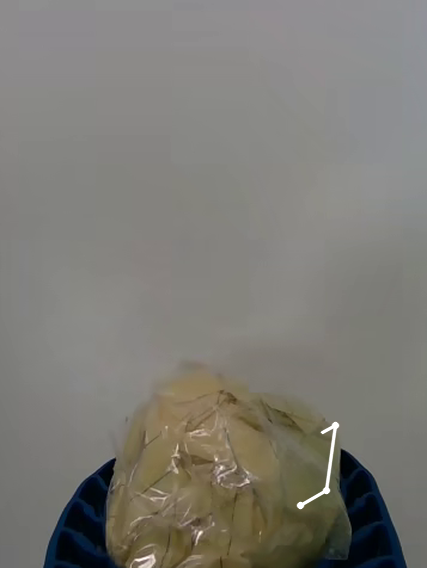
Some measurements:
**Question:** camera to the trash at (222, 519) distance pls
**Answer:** 8.9 centimetres

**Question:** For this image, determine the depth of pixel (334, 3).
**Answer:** 20.5 centimetres

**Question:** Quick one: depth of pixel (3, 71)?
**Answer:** 19.9 centimetres

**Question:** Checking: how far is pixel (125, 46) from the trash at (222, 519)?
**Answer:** 18.6 centimetres

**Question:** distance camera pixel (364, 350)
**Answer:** 19.0 centimetres

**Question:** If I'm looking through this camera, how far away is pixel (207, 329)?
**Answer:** 19.0 centimetres

